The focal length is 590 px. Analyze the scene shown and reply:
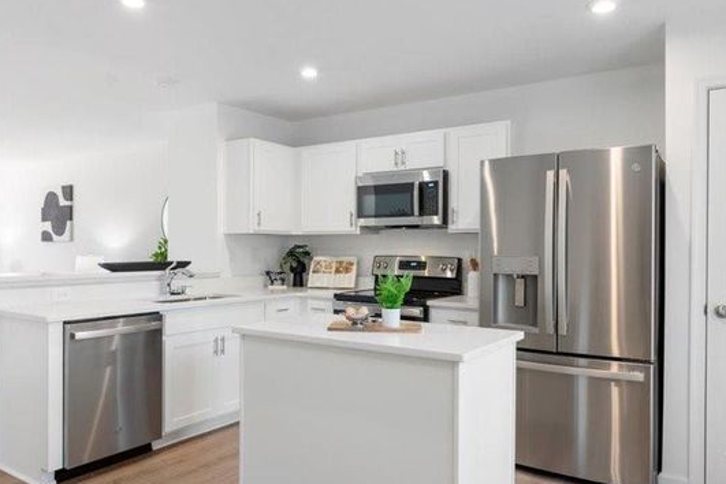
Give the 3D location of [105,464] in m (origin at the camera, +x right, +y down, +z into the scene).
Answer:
(-1.46, 1.26, 3.27)

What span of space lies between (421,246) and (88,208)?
4.76 meters

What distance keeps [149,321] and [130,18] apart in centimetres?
168

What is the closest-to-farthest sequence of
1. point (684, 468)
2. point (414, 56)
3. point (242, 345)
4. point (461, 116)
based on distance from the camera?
1. point (242, 345)
2. point (684, 468)
3. point (414, 56)
4. point (461, 116)

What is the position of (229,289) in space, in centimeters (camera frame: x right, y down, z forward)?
(-109, 38, 475)

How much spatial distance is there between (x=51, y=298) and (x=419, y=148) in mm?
2652

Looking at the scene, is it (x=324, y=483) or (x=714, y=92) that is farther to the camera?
(x=714, y=92)

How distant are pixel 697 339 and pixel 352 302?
2.10m

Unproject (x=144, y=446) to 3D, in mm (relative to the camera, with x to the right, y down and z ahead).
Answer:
(-1328, 1237, 3496)

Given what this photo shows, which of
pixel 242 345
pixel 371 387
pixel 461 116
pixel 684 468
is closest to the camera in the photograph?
pixel 371 387

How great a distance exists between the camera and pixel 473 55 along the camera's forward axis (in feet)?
11.9

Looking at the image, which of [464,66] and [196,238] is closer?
[464,66]

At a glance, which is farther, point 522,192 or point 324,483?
point 522,192

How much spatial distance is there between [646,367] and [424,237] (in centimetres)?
203

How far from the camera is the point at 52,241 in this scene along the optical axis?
25.3ft

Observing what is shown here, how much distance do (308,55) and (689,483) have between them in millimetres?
3076

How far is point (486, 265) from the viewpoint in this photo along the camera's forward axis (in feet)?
11.4

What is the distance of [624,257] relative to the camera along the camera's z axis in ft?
10.0

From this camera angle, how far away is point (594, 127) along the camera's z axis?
4.05m

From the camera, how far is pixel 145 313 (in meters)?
3.41

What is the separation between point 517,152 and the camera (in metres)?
4.31

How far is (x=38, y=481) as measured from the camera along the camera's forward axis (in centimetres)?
295

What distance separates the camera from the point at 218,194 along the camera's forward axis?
467cm
